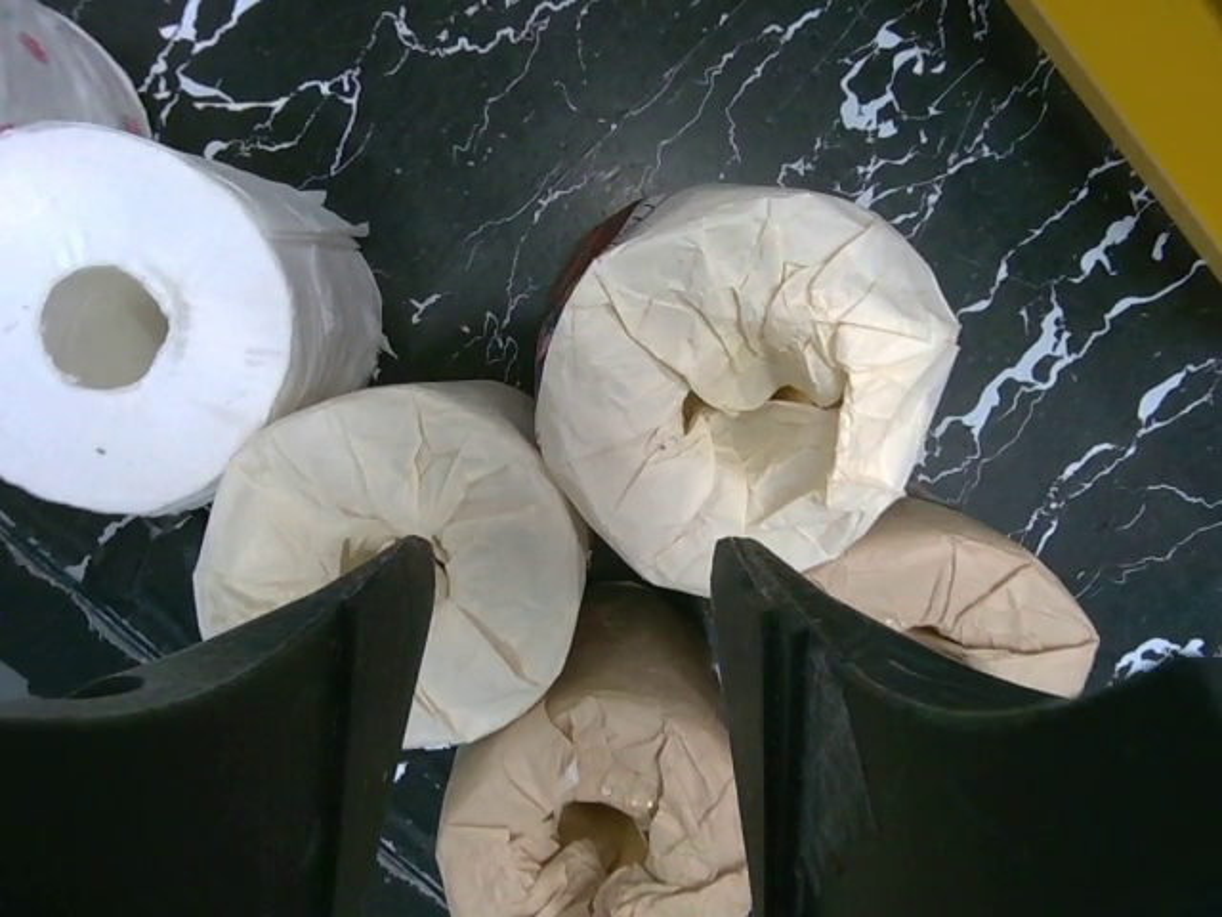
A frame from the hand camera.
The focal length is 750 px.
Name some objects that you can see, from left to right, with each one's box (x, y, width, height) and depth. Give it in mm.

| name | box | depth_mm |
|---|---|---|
| white toilet paper roll | [0, 122, 380, 392] | 219 |
| white toilet paper roll | [0, 0, 149, 136] | 244 |
| cream paper wrapped roll | [195, 382, 393, 365] | 212 |
| cream paper wrapped roll | [437, 585, 313, 332] | 229 |
| cream paper wrapped roll | [537, 187, 422, 409] | 216 |
| cream paper wrapped roll | [808, 499, 292, 198] | 219 |

